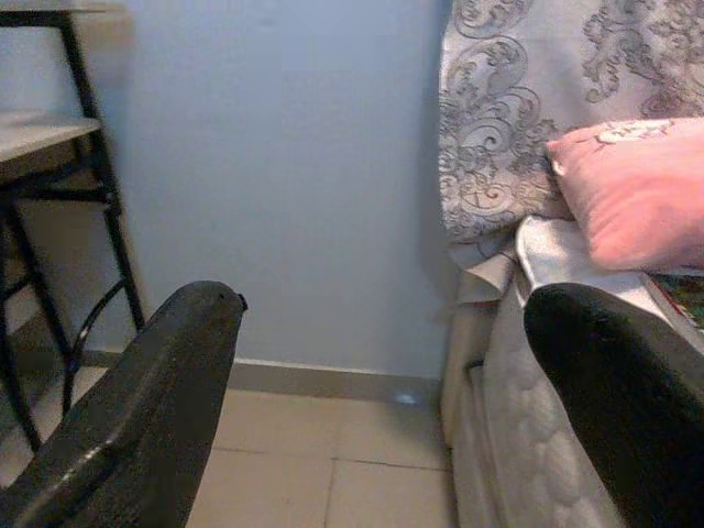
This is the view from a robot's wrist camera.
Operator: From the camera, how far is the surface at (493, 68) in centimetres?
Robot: Estimated at 60 centimeters.
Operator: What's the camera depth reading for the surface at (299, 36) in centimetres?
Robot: It's roughly 72 centimeters from the lens.
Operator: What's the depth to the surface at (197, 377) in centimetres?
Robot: Around 8 centimeters.
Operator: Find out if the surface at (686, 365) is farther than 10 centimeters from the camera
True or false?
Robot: false
